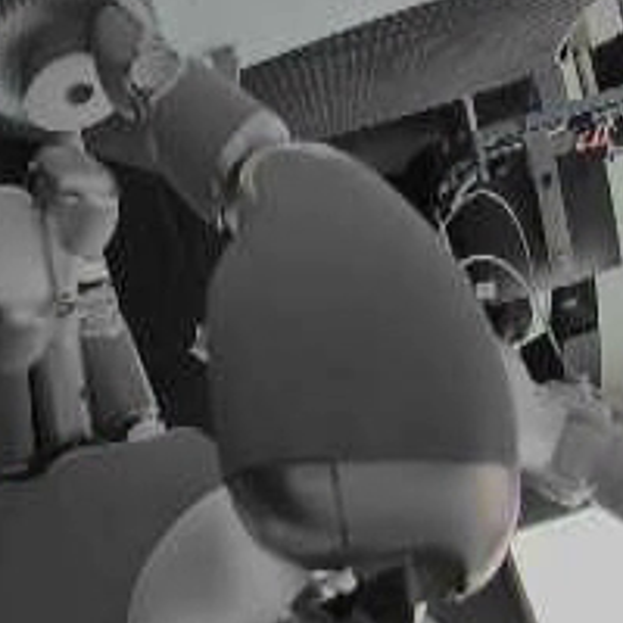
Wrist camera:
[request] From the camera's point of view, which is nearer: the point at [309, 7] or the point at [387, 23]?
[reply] The point at [309, 7].
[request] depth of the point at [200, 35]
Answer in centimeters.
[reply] 24.0cm.
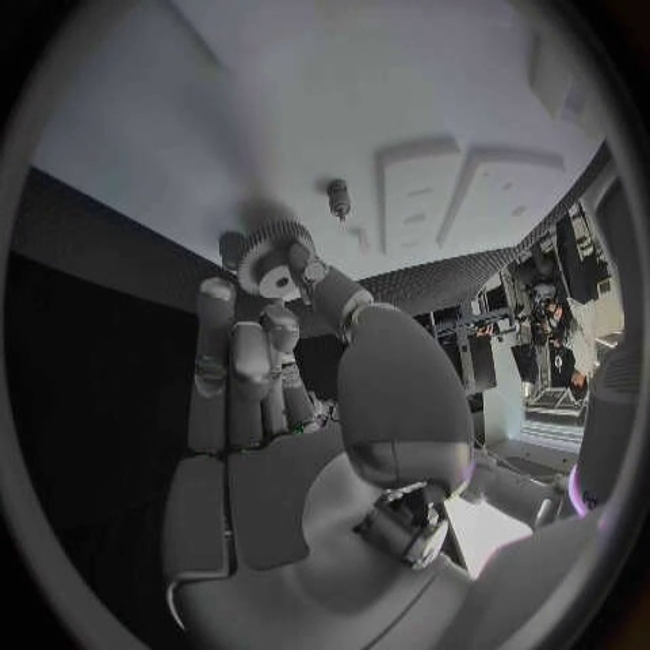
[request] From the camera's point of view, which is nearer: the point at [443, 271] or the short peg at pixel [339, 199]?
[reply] The short peg at pixel [339, 199].
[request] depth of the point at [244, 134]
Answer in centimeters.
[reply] 6.7cm.
